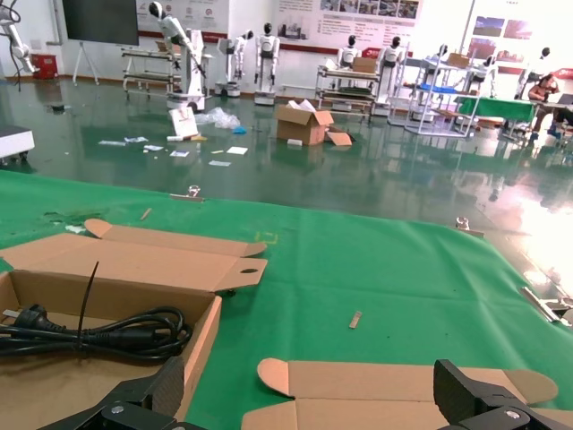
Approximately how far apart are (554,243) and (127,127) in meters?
4.410

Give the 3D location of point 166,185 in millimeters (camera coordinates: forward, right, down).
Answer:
(2820, -977, -253)

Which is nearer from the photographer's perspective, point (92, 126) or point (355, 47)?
point (92, 126)

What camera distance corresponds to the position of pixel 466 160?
431.9 centimetres

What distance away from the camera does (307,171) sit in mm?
3449

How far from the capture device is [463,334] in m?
0.439

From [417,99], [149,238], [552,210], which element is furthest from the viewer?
[417,99]

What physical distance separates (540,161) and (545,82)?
1.114 m

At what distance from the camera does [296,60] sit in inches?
243.62

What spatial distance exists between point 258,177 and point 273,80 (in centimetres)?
376.7

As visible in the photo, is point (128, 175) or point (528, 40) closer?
point (128, 175)

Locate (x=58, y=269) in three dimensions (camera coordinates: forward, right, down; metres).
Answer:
(0.401, -0.265, 0.060)

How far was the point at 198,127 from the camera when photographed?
4477mm

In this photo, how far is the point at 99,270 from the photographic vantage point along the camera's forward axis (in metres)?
0.412

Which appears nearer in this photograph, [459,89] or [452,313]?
[452,313]

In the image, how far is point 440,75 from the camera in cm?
502.4

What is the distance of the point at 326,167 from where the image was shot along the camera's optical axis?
11.856ft

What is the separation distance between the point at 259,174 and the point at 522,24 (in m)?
4.580

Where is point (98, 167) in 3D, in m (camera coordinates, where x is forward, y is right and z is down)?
(3.000, -1.631, -0.425)

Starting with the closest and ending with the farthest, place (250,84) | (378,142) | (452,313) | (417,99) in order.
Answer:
(452,313) < (378,142) < (417,99) < (250,84)

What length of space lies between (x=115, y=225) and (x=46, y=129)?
13.463 feet

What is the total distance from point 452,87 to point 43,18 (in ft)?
21.753

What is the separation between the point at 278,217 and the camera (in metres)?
0.713
